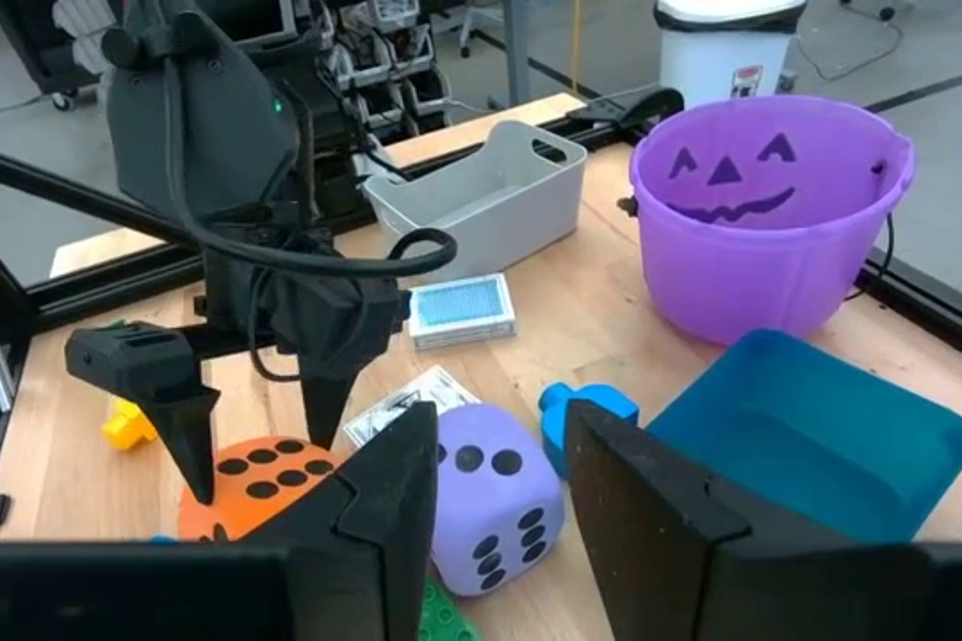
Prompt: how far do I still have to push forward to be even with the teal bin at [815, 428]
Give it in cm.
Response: About 23.5 centimetres

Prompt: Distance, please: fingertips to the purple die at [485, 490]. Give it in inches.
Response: About 8.1 inches

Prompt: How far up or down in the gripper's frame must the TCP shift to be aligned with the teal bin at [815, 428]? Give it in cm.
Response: Down: 14.2 centimetres

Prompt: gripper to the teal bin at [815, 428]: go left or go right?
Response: Right

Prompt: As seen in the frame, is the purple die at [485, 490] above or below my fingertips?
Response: Below

